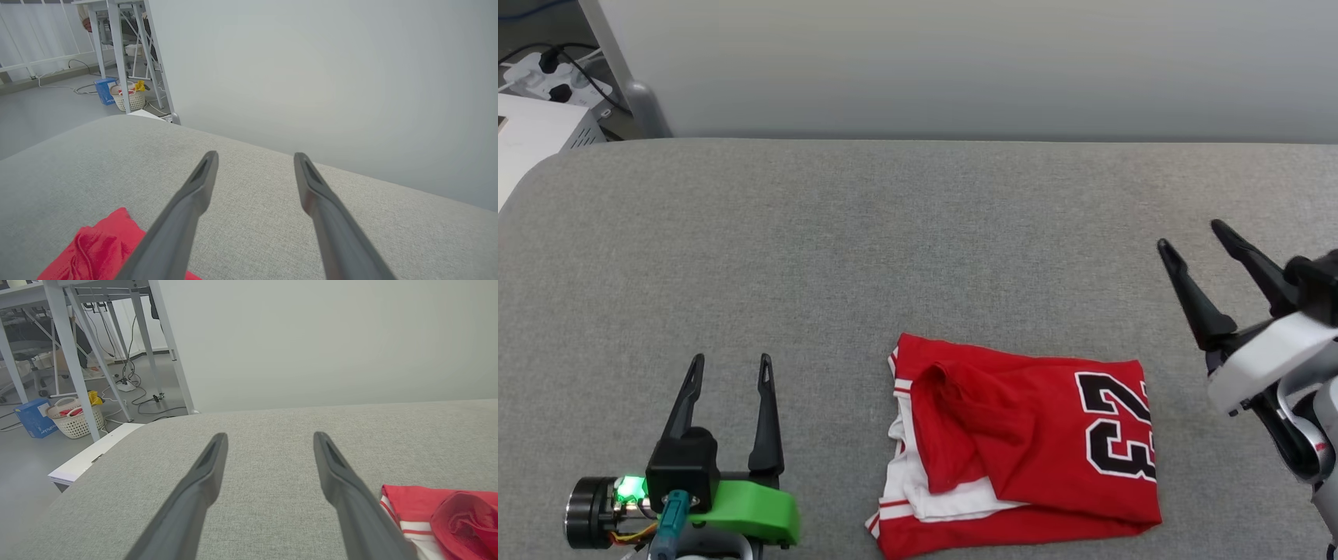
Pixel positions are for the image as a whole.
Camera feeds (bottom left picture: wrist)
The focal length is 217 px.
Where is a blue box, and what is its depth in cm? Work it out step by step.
Location: (34, 416)
Edges: (30, 401), (44, 436)
Apparent size = √((44 - 30)² + (436 - 401)²) = 38 px
True size ≈ 23.4 cm
Depth = focal length × true size / apparent size = 217 × 23.4 / 38 = 133.6 cm
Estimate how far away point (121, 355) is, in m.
2.42
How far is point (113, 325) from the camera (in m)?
2.26
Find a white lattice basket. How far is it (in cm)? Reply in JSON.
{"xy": [72, 421], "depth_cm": 118.7}
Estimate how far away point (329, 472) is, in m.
0.09
